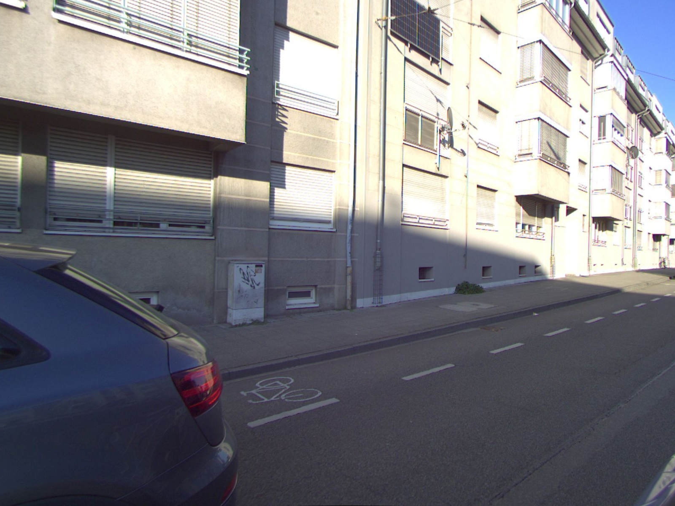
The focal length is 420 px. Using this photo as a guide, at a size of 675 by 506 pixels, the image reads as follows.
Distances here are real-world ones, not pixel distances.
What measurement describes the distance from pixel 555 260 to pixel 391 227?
448 inches

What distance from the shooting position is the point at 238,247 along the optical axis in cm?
797

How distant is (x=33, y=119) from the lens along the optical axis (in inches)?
244

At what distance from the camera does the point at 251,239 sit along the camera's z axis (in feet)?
26.7

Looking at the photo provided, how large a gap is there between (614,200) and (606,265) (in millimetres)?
4423

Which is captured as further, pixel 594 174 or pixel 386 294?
pixel 594 174

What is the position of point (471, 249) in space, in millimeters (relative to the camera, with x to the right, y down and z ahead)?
(4287, -90, 13248)

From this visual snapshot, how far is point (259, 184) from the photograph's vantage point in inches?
322

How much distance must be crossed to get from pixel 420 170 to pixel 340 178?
311cm

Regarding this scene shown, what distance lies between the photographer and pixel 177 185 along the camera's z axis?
7446 millimetres

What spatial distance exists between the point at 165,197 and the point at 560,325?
7812mm

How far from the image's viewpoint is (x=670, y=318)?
29.2ft

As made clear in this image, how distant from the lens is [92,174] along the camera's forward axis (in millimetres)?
6706

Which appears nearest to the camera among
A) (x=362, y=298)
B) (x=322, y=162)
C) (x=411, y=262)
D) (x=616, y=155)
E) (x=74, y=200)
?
(x=74, y=200)

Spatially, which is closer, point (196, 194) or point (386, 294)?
point (196, 194)

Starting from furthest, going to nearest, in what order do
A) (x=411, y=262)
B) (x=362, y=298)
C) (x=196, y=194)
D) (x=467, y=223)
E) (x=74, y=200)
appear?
(x=467, y=223), (x=411, y=262), (x=362, y=298), (x=196, y=194), (x=74, y=200)

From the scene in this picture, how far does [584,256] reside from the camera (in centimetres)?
2150

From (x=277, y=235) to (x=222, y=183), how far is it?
1.48 metres

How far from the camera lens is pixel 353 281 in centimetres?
956

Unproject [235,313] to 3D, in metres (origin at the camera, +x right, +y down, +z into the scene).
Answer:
(-1.83, 1.04, 7.61)

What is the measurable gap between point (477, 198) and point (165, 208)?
9678 mm

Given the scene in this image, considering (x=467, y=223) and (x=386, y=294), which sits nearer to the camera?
(x=386, y=294)

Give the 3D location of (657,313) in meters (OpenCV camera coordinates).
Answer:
(7.51, 1.38, 9.62)
